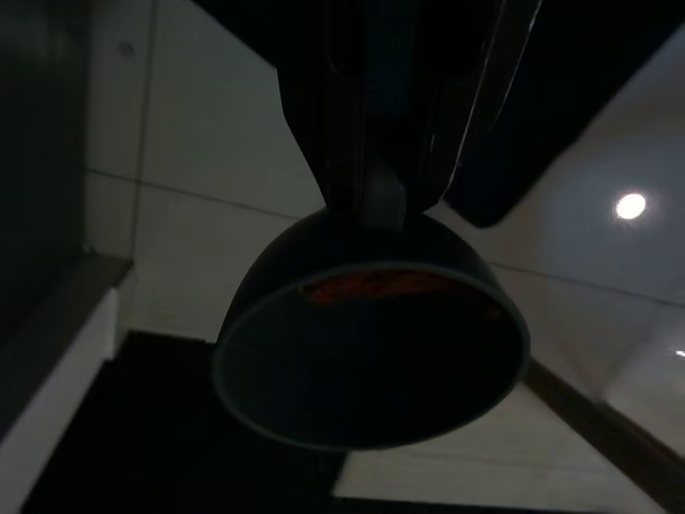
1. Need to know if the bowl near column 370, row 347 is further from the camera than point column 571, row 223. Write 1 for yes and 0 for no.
0
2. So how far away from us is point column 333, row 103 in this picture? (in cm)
Its depth is about 6.4 cm.
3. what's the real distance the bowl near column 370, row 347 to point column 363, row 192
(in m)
Best guess: 0.089 m.
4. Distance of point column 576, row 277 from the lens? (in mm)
That's 953 mm.
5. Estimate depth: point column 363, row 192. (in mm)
I'd estimate 79 mm.
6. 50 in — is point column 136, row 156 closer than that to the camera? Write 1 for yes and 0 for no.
1
